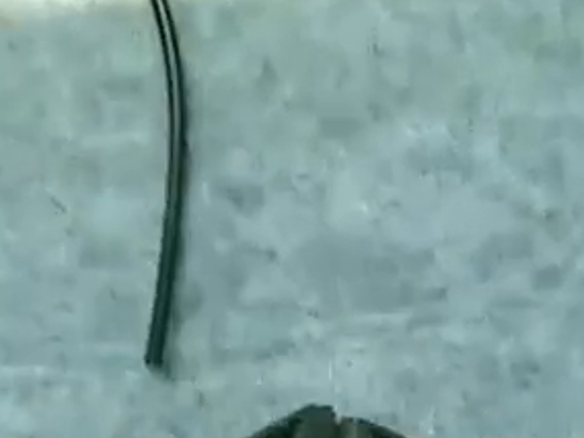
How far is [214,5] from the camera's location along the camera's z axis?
0.668 ft

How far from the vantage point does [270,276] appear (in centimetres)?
18.9

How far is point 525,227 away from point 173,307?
0.073m

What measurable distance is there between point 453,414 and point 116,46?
10.5 centimetres

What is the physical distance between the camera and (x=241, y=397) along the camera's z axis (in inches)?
7.30

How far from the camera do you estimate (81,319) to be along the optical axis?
19.4 centimetres

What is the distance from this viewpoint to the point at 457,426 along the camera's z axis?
0.580 ft

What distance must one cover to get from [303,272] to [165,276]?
2.7 cm

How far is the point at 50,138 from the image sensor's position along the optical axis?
0.203 metres

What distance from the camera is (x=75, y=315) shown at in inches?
7.66

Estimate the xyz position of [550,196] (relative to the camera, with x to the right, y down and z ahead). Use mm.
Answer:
(52, -5, 182)

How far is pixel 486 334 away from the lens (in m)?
0.179

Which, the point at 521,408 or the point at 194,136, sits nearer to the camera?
the point at 521,408

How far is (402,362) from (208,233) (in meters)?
0.048

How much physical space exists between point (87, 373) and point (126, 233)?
0.096 ft

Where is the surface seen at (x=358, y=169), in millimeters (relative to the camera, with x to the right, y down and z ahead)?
(14, -10, 190)

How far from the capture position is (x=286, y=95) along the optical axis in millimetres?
196

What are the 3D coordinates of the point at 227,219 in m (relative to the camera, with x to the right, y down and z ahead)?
(-0.013, 0.000, 0.193)

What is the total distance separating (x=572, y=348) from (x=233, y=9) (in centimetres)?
10.0
